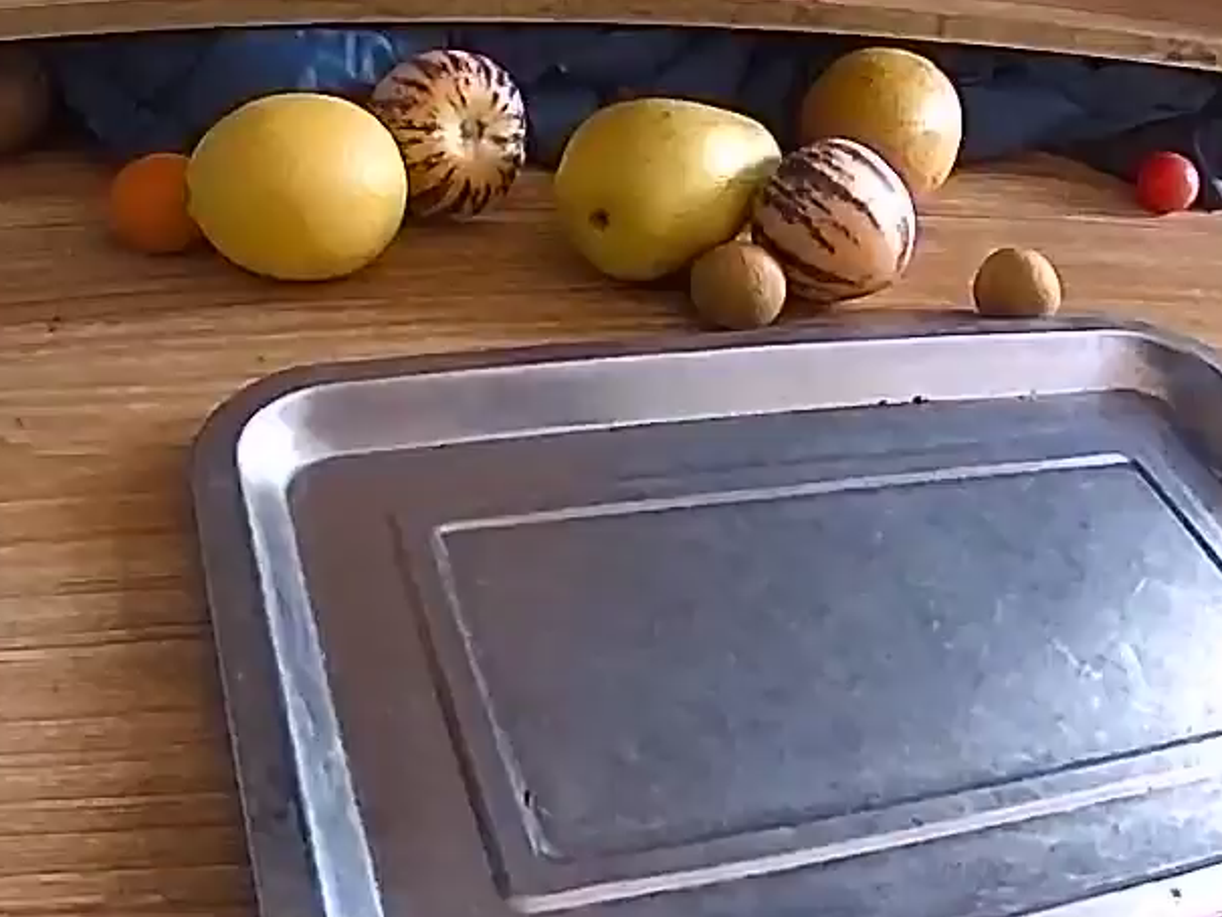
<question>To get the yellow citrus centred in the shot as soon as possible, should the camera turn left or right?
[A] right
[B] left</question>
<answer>B</answer>
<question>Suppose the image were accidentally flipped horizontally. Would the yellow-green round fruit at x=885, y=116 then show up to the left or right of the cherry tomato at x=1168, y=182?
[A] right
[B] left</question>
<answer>A</answer>
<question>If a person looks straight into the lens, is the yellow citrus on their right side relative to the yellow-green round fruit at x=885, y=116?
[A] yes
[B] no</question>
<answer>A</answer>
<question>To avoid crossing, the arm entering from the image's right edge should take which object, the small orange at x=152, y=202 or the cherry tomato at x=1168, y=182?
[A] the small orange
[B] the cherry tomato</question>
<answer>B</answer>
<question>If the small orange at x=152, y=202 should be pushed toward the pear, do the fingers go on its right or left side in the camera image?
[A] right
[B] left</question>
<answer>B</answer>
